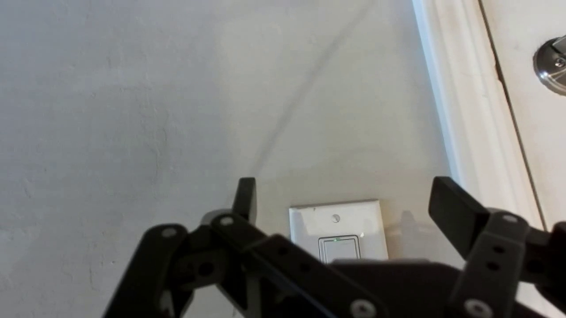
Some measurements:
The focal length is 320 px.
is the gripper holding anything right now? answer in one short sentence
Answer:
no, its fingers are open and there's nothing held between them.
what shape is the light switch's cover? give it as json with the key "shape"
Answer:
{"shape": "rectangular"}
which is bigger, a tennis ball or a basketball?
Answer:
a basketball
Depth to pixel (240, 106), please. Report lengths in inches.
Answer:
~12.8 inches.
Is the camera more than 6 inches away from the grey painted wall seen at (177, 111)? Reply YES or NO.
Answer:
YES.
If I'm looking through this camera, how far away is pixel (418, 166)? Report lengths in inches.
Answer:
~11.7 inches.
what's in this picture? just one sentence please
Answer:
a black gripper is reaching toward a pale grey wall with a white light switch on it, next to a white door frame and part of a door with a metal fitting.
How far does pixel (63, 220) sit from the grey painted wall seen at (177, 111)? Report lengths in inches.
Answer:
~5.8 inches.
